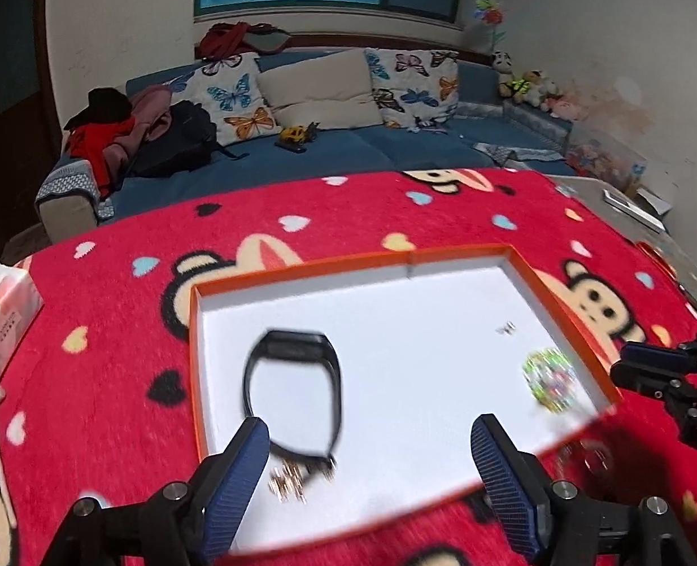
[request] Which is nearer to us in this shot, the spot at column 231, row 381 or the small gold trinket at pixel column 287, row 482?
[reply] the small gold trinket at pixel column 287, row 482
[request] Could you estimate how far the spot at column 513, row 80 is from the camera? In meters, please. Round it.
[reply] 1.91m
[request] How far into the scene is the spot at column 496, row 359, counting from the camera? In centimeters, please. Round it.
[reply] 25cm
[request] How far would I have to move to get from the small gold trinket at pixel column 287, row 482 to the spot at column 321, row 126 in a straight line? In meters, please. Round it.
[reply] 1.59m
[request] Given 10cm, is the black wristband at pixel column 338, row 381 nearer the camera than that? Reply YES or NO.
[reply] NO
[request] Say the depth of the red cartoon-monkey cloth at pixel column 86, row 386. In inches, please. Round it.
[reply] 8in
